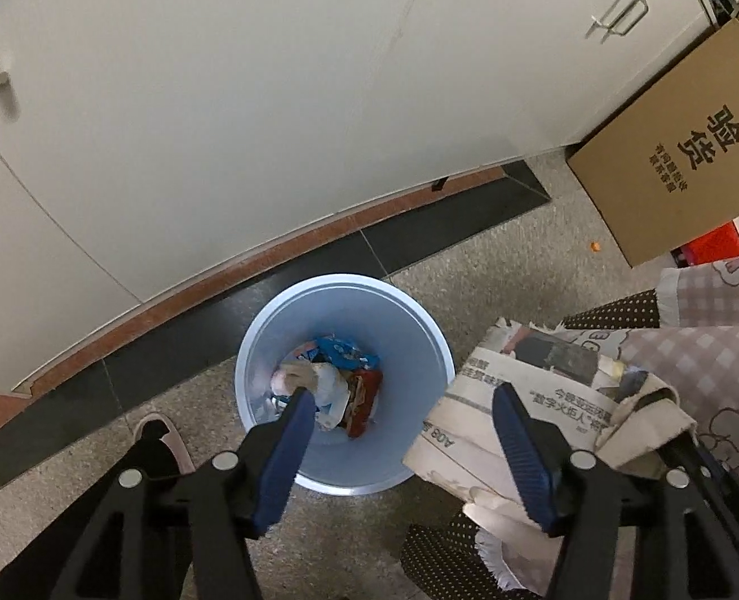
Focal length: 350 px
Point to the crumpled newspaper.
(535, 378)
Given 8 inches, is the light-blue trash bin nearer the camera than that?
No.
Depth estimate for the slipper, please. A rough figure will do. Spell it out.
Nineteen inches.
